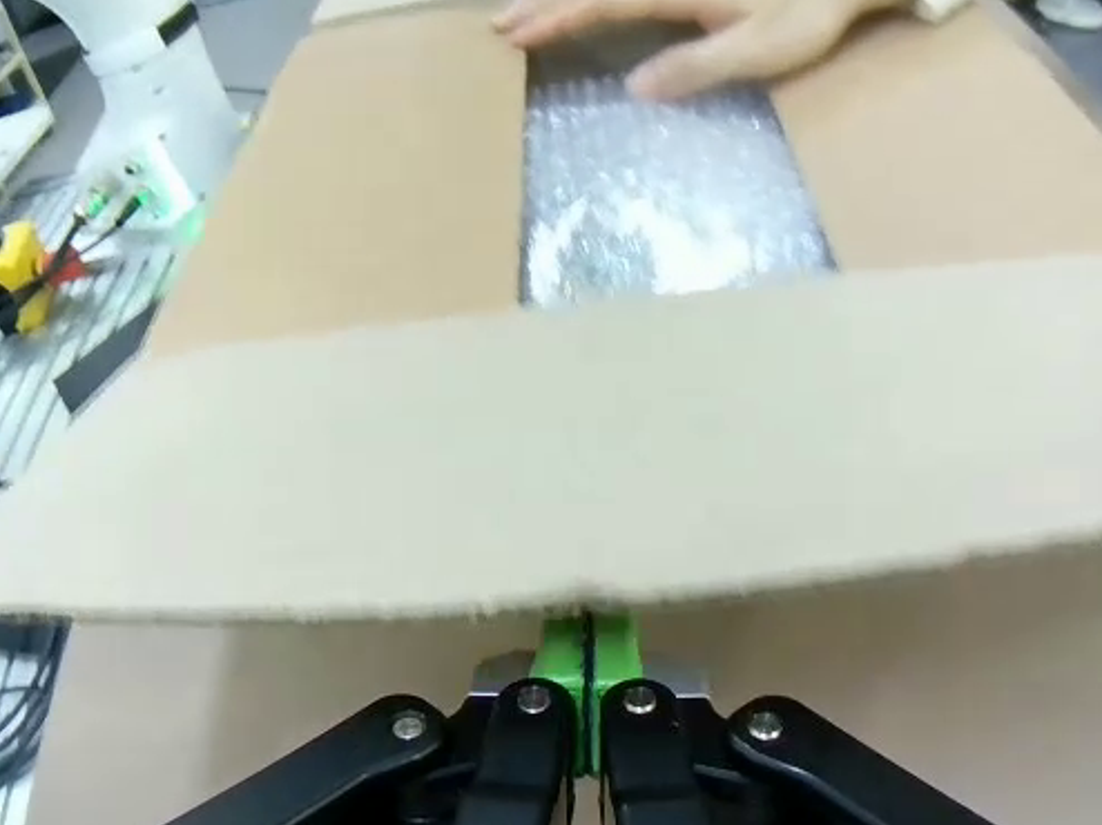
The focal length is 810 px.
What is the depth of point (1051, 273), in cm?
19.6
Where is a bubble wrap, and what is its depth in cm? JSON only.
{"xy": [650, 199], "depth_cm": 26.3}
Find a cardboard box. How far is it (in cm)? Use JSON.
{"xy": [924, 484], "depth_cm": 12.1}
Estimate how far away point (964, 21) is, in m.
0.32
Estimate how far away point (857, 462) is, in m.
0.13
